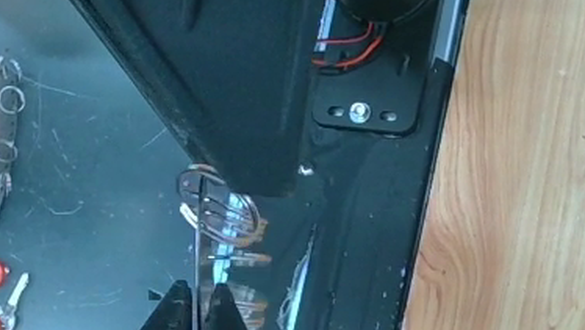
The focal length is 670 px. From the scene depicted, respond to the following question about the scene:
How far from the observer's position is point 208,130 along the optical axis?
0.12m

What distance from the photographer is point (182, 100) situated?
0.12m

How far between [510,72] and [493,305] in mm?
140

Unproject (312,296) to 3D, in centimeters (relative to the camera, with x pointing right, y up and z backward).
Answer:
(1.2, -8.5, -43.1)

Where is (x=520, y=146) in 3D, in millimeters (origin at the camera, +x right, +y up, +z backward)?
(133, 10, -411)

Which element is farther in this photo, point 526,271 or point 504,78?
point 504,78

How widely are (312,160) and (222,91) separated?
33.3 cm

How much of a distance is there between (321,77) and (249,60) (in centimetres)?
34.3

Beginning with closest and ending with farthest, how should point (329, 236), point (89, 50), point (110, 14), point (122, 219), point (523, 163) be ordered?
point (110, 14), point (523, 163), point (329, 236), point (122, 219), point (89, 50)

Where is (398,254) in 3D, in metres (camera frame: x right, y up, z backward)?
(0.064, -0.055, -0.420)

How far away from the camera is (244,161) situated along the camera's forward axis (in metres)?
0.12

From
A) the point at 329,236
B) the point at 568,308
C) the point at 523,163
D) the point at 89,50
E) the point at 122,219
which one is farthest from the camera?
the point at 89,50

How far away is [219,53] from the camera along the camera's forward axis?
4.72 inches

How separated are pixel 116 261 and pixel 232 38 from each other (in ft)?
1.31

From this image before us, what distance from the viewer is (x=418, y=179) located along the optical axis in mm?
426

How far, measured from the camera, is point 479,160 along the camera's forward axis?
417 millimetres

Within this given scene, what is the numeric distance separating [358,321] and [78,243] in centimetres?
22.8

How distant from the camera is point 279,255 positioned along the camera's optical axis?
0.44 m

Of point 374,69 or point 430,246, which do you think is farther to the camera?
point 374,69

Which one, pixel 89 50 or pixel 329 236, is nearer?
pixel 329 236

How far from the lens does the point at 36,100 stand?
0.56 meters

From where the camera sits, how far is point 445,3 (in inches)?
17.53

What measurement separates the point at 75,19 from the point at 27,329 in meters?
0.26
